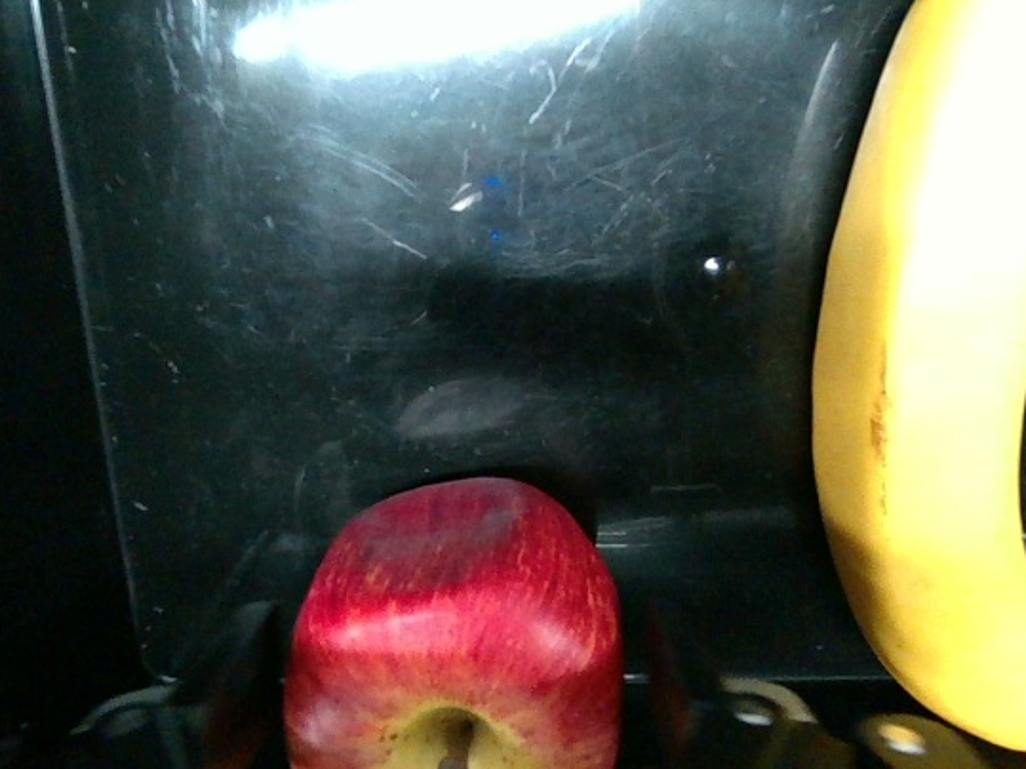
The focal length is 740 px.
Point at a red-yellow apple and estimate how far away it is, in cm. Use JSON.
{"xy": [453, 669], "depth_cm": 12.5}
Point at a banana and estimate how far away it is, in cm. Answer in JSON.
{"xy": [990, 111], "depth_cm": 13.1}
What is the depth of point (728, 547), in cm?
18.8
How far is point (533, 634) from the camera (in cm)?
12.8
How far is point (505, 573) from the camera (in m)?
0.134
